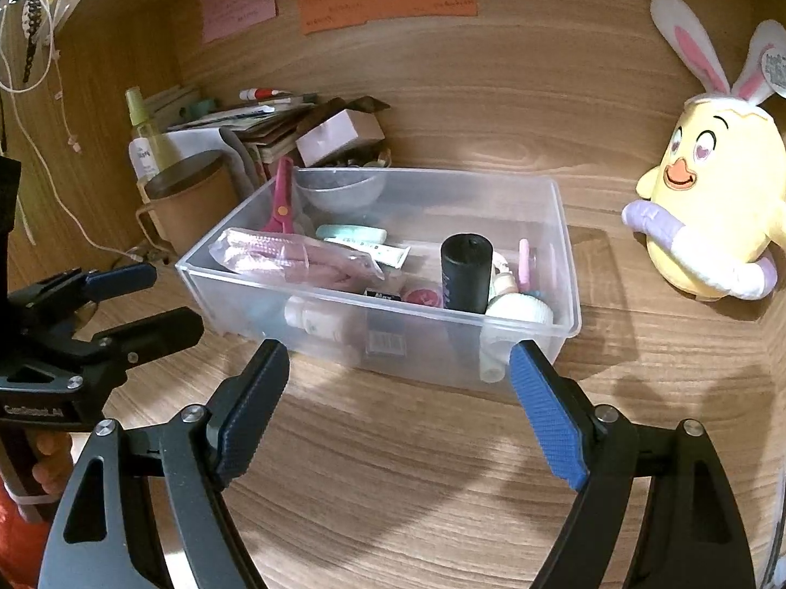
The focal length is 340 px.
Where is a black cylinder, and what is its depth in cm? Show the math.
Pixel: (465, 255)
Edges: (441, 271), (491, 274)
Span in the image = √((491 − 441)² + (274 − 271)²) = 50 px
Actual span ≈ 2.5 cm
Distance = focal length × actual span / span in the image = 340 × 2.5 / 50 = 17.0 cm
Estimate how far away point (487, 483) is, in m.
0.15
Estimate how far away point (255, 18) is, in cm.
32.3
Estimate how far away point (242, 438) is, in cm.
7.1
